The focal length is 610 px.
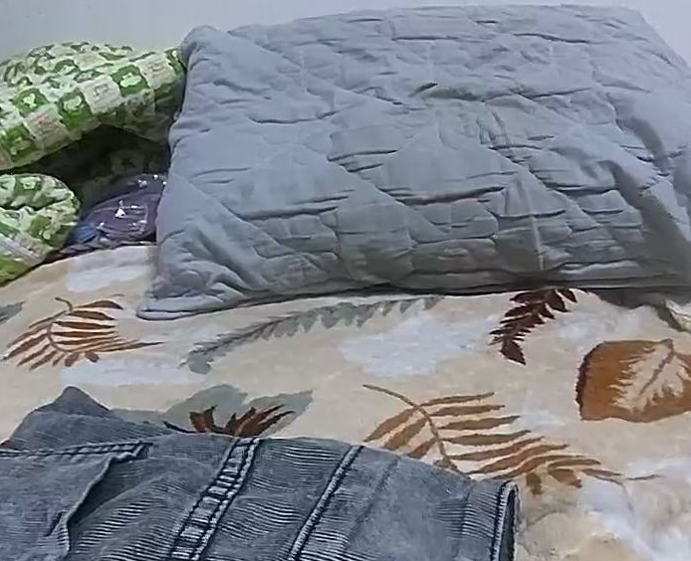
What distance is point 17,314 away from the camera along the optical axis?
58.6cm

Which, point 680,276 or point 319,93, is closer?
point 680,276

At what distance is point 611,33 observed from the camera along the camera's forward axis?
625 mm

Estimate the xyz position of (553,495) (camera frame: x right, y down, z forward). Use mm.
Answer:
(95, 89, 250)

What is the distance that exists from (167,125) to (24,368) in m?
0.422

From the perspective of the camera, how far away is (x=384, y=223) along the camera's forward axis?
53.0cm

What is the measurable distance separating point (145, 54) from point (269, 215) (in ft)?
1.207

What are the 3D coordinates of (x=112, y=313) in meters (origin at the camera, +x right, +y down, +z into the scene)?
(-0.223, 0.026, 0.561)

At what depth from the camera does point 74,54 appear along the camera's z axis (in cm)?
83.6

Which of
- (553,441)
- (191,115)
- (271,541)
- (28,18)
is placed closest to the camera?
(271,541)

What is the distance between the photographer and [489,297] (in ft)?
1.745

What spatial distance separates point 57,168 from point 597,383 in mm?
689

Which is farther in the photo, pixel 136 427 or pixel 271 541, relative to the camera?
pixel 136 427

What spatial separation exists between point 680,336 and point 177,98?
62.4 centimetres

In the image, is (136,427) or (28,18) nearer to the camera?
(136,427)

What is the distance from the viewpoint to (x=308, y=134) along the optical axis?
1.920ft

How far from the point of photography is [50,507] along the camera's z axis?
0.652 feet

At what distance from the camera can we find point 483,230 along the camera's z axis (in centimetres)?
52.3

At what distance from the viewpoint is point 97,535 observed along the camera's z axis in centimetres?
18.0

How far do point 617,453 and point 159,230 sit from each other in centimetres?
45.1

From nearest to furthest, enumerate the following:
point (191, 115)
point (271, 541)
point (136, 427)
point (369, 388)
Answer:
point (271, 541)
point (136, 427)
point (369, 388)
point (191, 115)

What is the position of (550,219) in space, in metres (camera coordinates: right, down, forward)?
(0.176, -0.061, 0.510)

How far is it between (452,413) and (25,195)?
564mm
